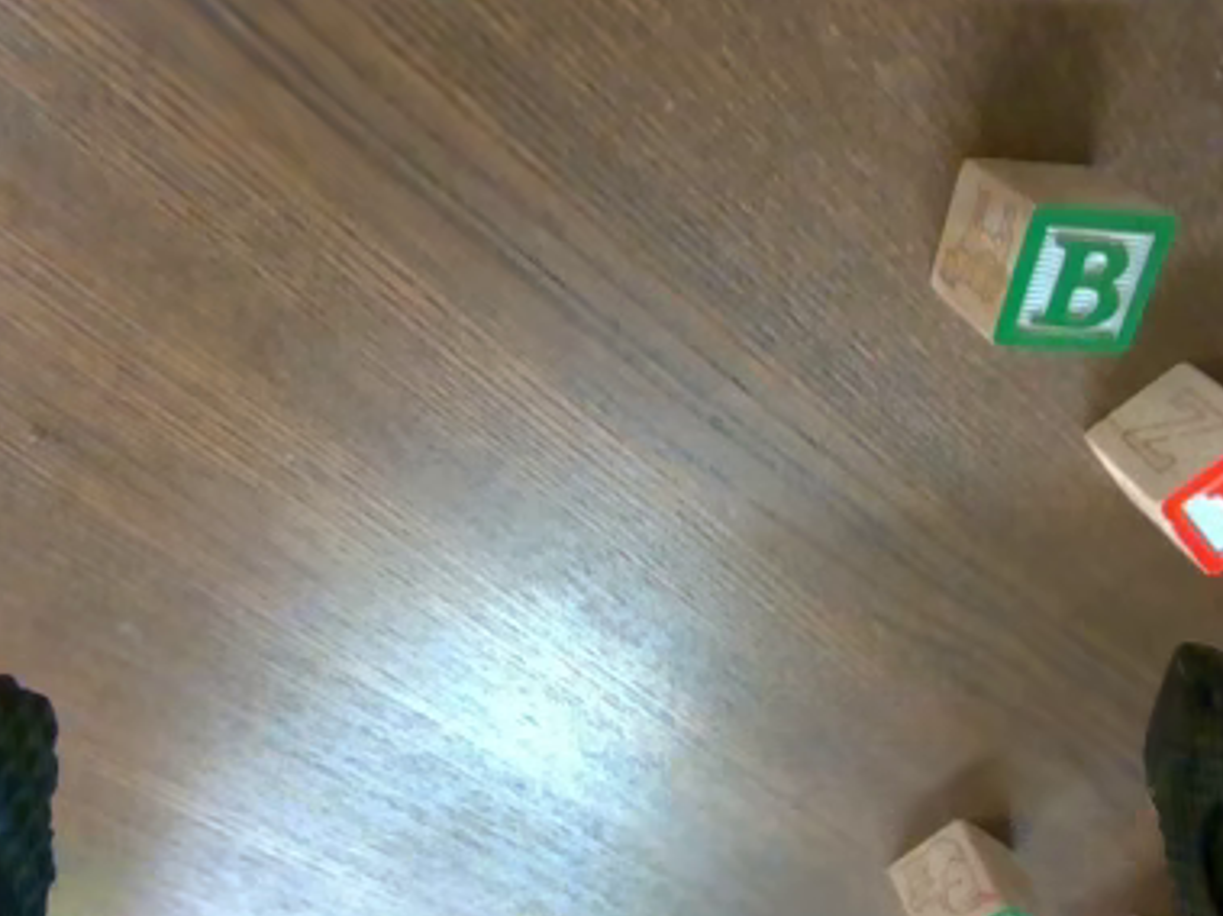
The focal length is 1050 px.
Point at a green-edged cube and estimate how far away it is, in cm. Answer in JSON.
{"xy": [1053, 233], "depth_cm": 19.6}
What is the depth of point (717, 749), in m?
0.29
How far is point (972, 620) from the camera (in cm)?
28.0
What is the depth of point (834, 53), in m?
0.21
